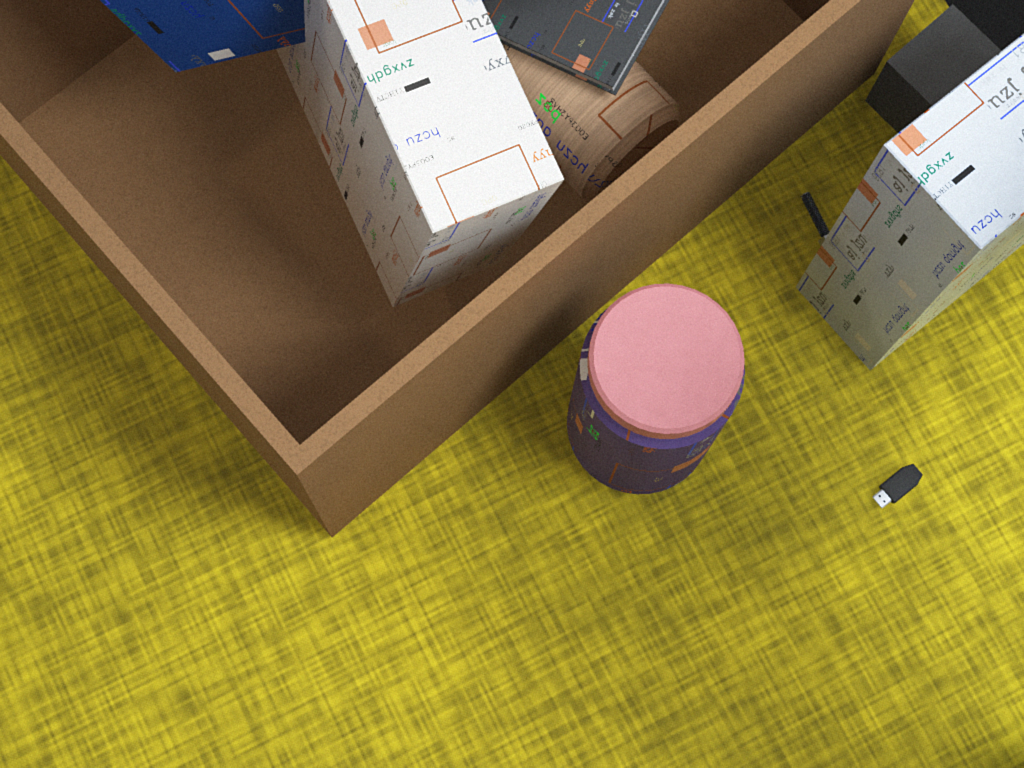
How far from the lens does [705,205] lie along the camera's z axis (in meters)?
0.869

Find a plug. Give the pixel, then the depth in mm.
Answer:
(897, 485), 858 mm

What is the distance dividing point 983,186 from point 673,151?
13.4cm

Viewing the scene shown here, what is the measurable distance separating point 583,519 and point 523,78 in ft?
0.762

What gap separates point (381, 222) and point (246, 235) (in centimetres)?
14.2

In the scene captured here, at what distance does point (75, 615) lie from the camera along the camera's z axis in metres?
0.838

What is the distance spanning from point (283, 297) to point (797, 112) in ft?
0.951

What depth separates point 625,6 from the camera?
82.2 cm

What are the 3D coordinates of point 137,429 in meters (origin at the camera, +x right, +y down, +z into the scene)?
(-0.198, 0.024, 0.863)

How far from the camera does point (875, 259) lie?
779mm

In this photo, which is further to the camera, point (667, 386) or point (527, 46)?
point (527, 46)

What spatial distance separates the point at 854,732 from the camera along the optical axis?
2.728 feet

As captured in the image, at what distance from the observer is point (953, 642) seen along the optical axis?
84.4 cm

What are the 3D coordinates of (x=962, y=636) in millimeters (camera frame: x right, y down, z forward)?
(234, 131, 845)

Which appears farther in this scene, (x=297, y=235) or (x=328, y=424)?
(x=297, y=235)

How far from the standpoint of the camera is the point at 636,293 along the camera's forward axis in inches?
29.15

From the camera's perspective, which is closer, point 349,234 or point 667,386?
point 667,386

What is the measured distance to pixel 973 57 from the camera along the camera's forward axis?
870 mm

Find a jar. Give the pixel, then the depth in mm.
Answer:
(654, 387), 730 mm
